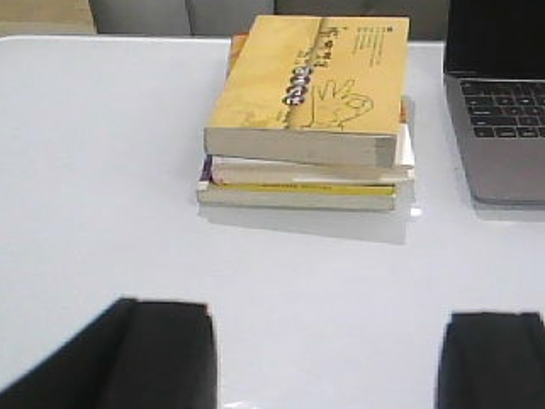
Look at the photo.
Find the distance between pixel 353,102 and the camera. Pixel 353,102 sits about 25.3 in away.
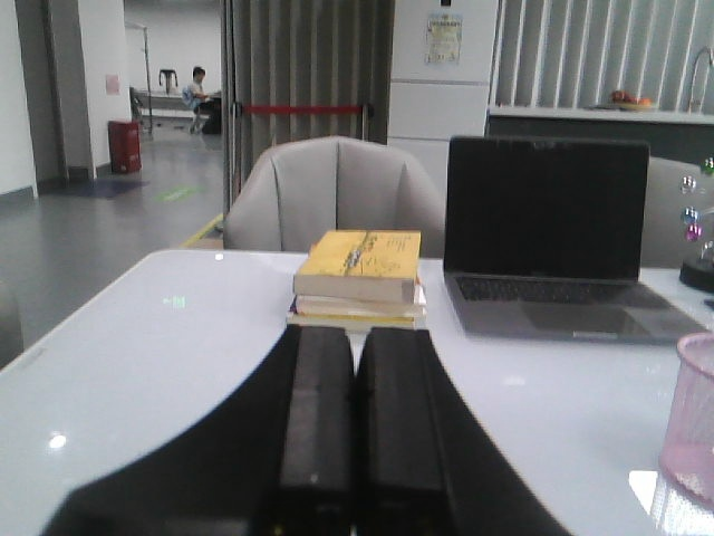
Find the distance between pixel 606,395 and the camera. Pixel 606,395 sits about 21.0 in away.
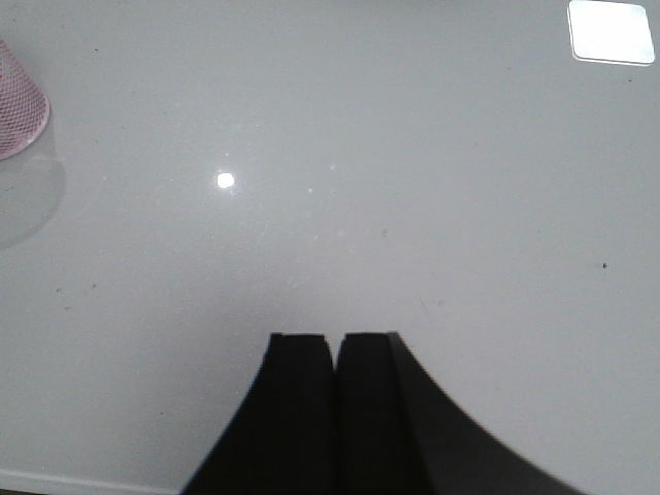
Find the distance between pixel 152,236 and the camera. Pixel 152,236 sits about 14.1 in away.
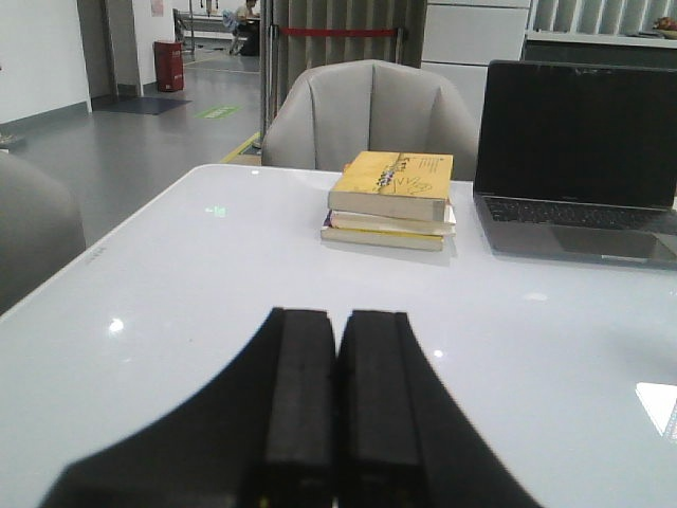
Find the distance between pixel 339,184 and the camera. Pixel 339,184 sits about 26.4 in away.
